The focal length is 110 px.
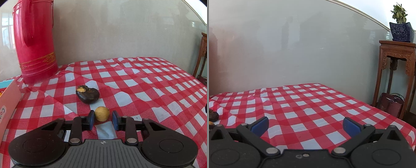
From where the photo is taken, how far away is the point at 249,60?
1.545ft

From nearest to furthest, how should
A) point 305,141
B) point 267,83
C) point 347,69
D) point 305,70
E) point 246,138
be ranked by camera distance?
point 246,138
point 305,141
point 267,83
point 305,70
point 347,69

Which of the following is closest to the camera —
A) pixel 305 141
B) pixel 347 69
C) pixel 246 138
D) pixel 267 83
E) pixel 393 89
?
pixel 246 138

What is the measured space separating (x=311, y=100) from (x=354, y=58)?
54.1cm

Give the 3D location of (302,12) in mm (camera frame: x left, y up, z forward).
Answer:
(48, 389, 536)

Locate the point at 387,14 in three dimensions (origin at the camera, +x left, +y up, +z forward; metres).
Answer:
(-0.875, 0.818, 0.919)

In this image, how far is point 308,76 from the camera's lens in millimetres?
629

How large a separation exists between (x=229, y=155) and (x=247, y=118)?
260 mm

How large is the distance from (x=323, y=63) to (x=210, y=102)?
600 millimetres

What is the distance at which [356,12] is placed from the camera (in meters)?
0.702

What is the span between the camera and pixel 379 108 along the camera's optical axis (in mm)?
797

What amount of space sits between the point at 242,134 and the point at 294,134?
6.48 inches

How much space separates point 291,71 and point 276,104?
0.265 meters

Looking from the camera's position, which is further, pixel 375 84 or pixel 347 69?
pixel 375 84

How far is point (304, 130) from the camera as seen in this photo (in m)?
0.231

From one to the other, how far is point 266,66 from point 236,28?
0.836 feet

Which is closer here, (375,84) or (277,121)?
(277,121)

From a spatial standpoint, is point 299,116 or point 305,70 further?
point 305,70

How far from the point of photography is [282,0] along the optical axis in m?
0.470

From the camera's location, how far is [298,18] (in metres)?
0.536

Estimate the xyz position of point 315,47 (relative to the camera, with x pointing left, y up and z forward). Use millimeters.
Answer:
(-16, 201, 615)

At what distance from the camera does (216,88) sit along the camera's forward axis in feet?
1.347

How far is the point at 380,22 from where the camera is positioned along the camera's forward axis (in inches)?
33.58
